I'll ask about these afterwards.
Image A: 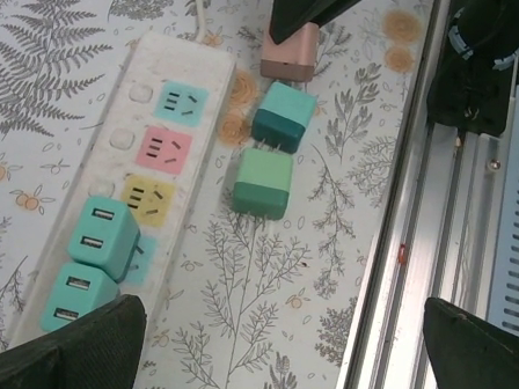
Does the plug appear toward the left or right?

left

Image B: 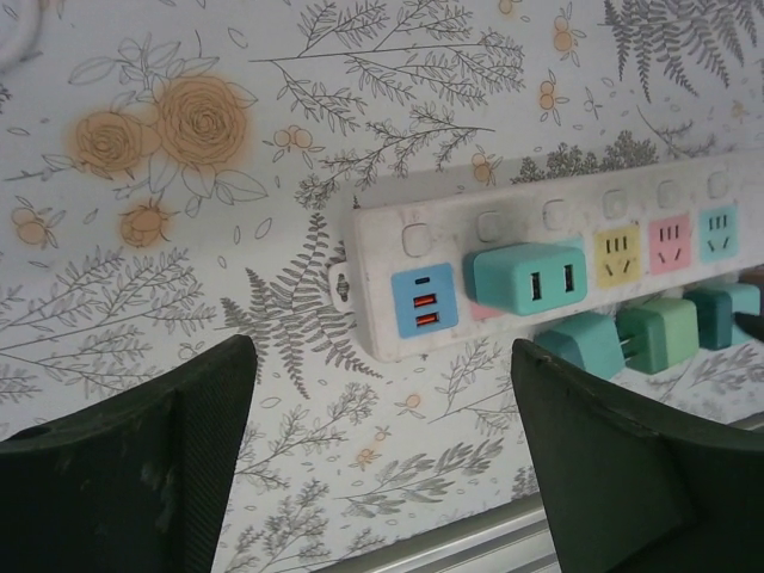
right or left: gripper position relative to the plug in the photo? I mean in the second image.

left

